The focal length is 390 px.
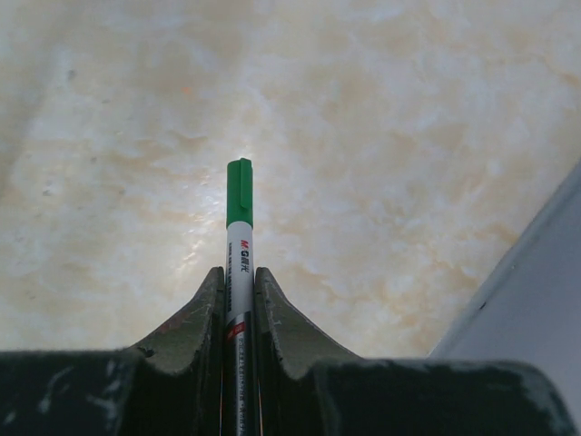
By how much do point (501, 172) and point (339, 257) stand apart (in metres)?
0.152

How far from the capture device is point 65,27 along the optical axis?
0.232 metres

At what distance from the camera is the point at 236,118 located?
0.275m

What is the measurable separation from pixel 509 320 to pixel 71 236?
39.5 cm

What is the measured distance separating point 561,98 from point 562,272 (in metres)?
0.157

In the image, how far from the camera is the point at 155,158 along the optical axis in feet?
0.886

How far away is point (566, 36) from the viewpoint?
12.45 inches

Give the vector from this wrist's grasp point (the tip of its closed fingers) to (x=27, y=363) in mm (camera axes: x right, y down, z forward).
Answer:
(-4, -9, -116)

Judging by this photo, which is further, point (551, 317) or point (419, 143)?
point (551, 317)

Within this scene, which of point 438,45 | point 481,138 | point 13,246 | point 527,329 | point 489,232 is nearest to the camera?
point 13,246

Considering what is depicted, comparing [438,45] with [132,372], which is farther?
[438,45]

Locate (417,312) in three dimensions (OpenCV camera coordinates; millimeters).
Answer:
(115, 86, 370)

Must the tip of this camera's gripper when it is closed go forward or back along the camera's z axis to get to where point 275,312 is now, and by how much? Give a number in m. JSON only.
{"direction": "back", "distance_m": 0.051}

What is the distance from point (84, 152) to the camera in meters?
0.257

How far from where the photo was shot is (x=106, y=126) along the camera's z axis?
0.256 metres

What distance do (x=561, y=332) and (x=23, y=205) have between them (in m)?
0.448

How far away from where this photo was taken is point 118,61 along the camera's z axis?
0.803ft

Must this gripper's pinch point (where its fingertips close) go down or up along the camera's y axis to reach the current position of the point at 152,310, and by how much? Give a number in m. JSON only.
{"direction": "down", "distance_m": 0.053}

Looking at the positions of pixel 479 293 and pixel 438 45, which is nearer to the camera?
pixel 438 45

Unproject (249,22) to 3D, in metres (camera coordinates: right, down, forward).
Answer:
(-0.028, -0.129, 0.257)

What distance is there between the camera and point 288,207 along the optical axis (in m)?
0.306

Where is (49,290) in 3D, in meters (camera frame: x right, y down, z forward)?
(-0.184, 0.055, 0.282)

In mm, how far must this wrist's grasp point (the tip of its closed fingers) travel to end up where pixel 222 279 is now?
25

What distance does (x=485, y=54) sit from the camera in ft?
1.001

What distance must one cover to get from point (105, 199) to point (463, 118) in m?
0.278

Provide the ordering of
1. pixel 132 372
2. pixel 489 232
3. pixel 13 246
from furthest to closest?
pixel 489 232 > pixel 13 246 > pixel 132 372
